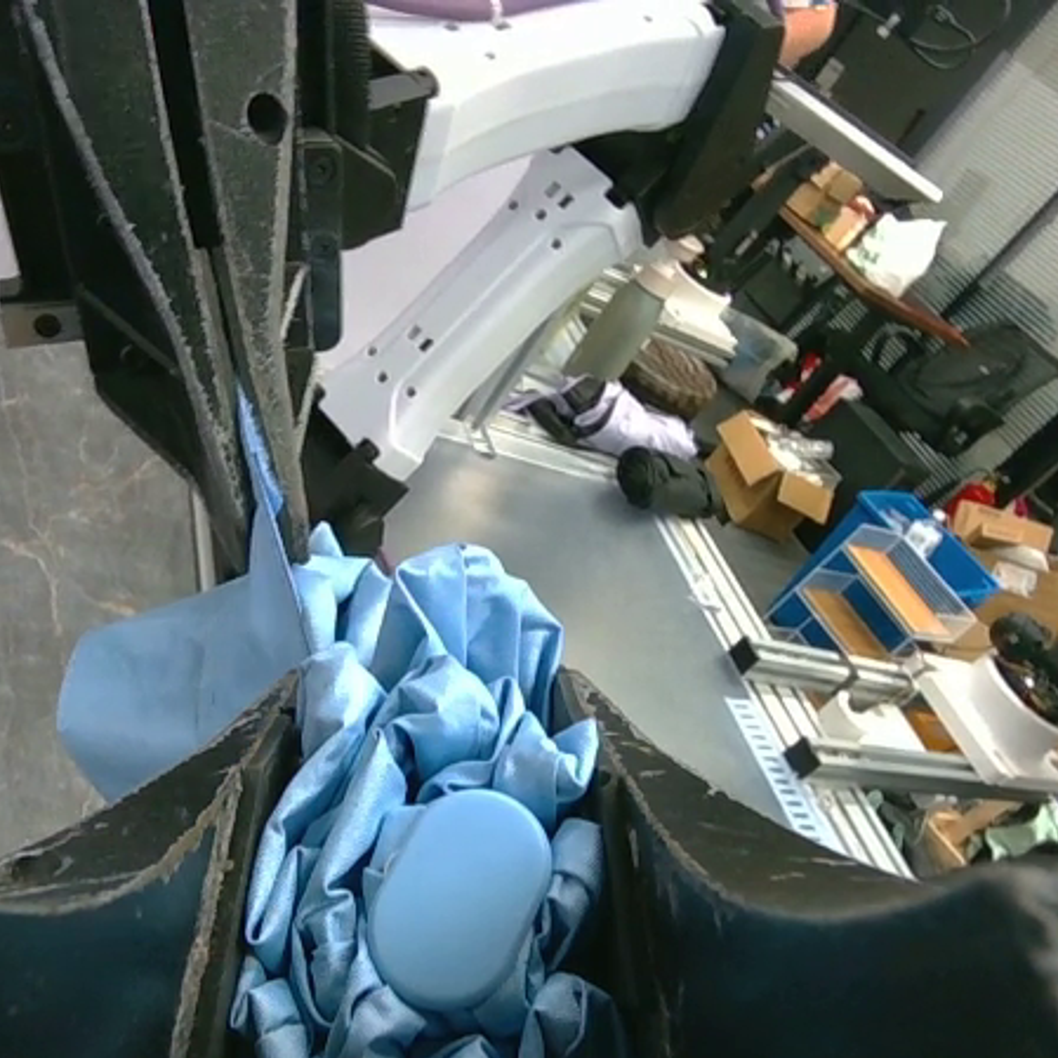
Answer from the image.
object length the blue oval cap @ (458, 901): 2.1 centimeters
